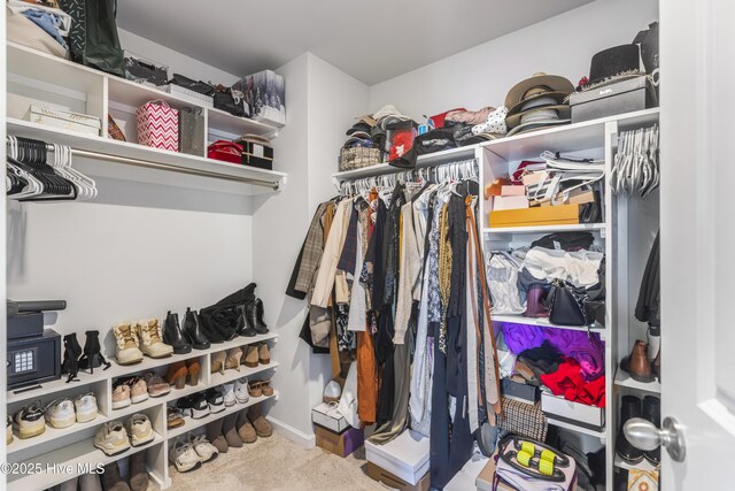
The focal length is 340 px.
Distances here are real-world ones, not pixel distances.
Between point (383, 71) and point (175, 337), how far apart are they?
216 cm

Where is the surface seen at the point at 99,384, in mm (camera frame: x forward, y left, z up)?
(1669, 1310, -679)

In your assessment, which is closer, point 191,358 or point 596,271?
point 596,271

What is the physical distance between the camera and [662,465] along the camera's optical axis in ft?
1.97

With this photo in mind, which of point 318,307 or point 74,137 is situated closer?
point 74,137

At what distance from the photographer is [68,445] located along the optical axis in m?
1.70

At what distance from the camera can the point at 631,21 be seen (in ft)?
5.37

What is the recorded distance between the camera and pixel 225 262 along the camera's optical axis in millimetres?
2363

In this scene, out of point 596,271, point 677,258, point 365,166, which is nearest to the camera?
point 677,258

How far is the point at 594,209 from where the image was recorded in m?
1.41

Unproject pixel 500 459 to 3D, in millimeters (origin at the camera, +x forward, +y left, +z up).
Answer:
(1474, -572, -921)

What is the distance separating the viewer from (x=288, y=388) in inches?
88.0

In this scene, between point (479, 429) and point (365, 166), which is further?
point (365, 166)

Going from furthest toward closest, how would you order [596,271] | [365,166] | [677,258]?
[365,166], [596,271], [677,258]

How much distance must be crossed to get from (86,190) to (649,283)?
7.42 ft

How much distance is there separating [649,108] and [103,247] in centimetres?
264

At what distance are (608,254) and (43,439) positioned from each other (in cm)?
242

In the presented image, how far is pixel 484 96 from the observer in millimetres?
2088

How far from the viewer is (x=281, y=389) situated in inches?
89.6

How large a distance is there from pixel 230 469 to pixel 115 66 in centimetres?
212

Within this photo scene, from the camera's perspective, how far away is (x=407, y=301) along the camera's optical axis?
68.1 inches

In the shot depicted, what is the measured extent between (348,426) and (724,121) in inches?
83.3

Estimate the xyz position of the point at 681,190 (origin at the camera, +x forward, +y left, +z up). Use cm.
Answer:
(54, -49, 9)
